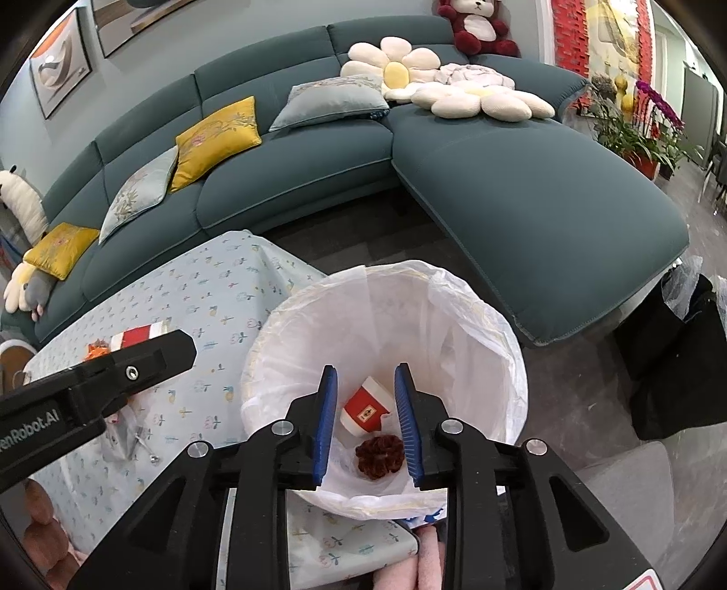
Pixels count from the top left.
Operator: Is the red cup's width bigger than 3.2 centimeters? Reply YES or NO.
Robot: YES
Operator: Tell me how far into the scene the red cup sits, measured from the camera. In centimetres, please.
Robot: 41.4 centimeters
